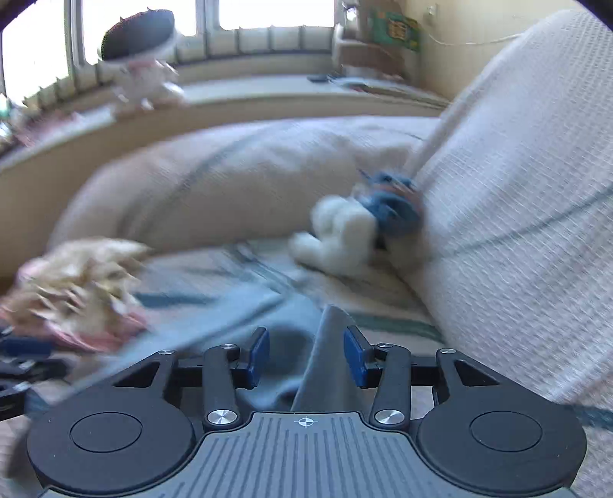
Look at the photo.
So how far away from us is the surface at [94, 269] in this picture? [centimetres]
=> 25.1 cm, roughly.
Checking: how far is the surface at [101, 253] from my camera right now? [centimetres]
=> Approximately 26.9 cm.
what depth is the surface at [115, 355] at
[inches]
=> Roughly 8.2 in from the viewpoint.
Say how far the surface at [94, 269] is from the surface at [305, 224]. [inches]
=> ~10.6 in
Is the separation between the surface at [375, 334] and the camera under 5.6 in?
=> No.
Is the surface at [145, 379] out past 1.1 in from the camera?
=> Yes.
